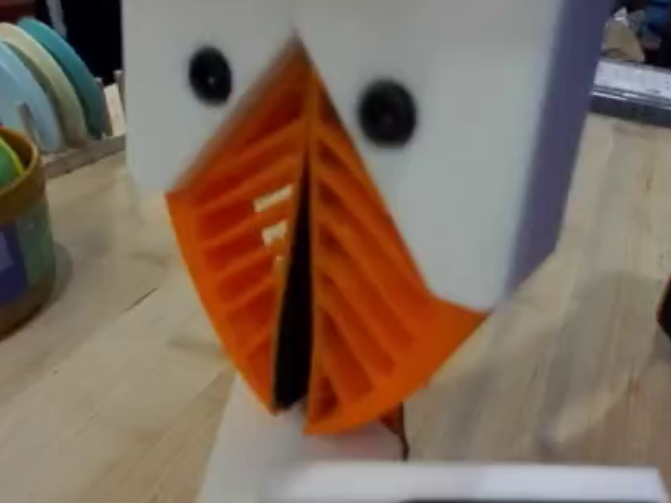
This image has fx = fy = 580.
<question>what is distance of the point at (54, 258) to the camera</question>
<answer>0.433 m</answer>
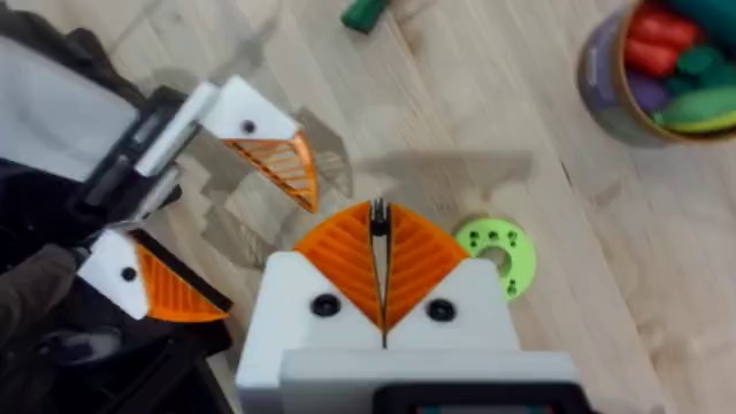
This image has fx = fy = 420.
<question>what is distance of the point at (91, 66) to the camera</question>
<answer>0.276 m</answer>
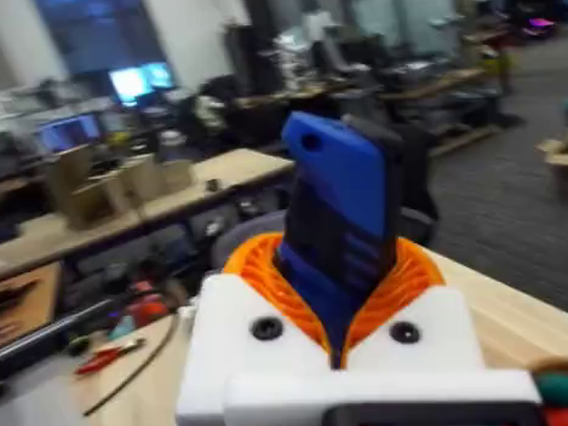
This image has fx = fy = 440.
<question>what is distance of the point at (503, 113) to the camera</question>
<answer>4.666 m</answer>
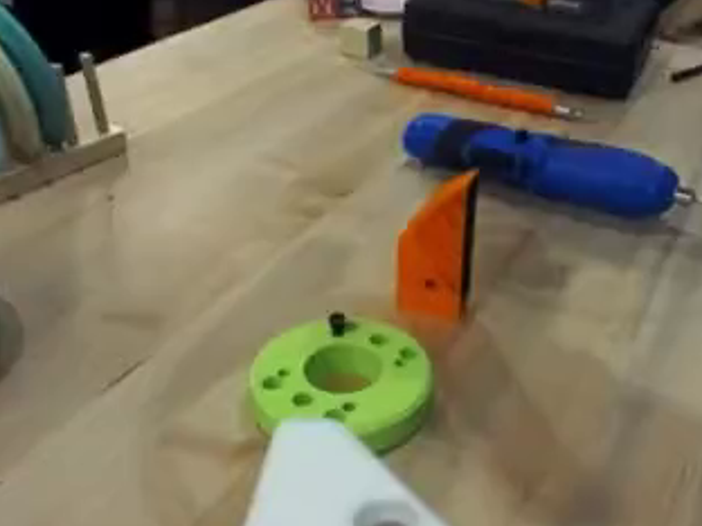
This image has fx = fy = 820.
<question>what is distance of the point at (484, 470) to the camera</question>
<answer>0.371 m</answer>
